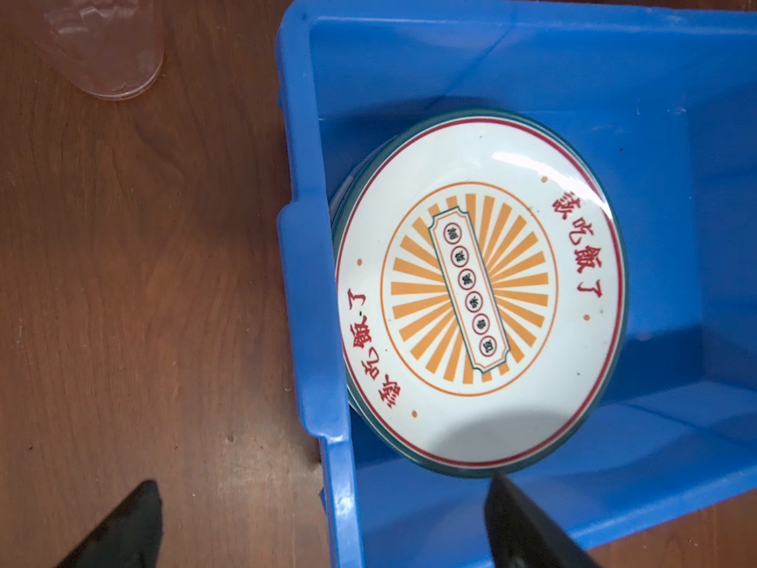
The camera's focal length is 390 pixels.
Depth-wise, along the approach, the sunburst plate at (476, 287) lies in front of the fingers by 6 inches.
The side offset from the fingertips to the sunburst plate at (476, 287) works out to 4 inches to the right.
